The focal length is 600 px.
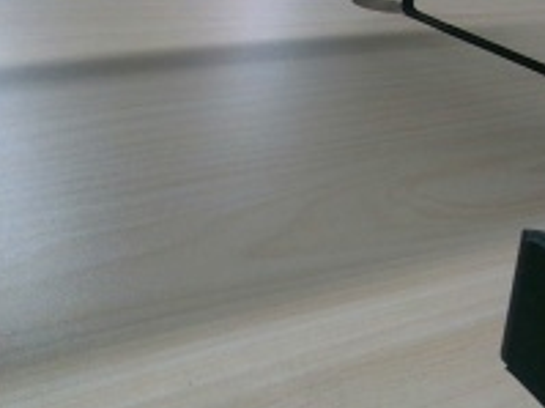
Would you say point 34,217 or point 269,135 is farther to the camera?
point 269,135

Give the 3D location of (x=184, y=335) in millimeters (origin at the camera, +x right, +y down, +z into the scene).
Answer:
(-36, 53, 236)

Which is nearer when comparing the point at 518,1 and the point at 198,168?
the point at 198,168

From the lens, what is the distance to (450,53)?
612 mm

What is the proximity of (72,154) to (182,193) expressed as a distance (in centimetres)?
7.6

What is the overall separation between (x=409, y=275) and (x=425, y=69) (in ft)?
1.038

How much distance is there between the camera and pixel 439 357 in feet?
0.815

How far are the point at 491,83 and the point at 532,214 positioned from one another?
8.73 inches

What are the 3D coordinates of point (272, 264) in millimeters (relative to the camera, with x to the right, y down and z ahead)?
(-1, 29, 284)

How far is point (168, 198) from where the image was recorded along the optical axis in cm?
32.0

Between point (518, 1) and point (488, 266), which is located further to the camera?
point (518, 1)

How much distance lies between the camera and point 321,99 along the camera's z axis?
1.529 ft

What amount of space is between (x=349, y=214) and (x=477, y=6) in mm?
566

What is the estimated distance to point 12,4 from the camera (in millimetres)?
581

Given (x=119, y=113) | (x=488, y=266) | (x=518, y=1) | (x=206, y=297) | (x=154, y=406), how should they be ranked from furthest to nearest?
1. (x=518, y=1)
2. (x=119, y=113)
3. (x=488, y=266)
4. (x=206, y=297)
5. (x=154, y=406)

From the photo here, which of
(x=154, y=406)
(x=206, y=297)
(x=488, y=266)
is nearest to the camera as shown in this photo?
(x=154, y=406)

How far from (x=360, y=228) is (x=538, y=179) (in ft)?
0.478

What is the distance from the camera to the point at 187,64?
49.6 centimetres

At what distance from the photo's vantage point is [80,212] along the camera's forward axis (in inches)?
11.68

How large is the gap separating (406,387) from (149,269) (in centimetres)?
11.9

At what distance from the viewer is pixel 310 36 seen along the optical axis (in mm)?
601

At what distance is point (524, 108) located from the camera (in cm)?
50.3

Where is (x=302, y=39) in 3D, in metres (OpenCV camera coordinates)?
(0.027, -0.161, 0.592)
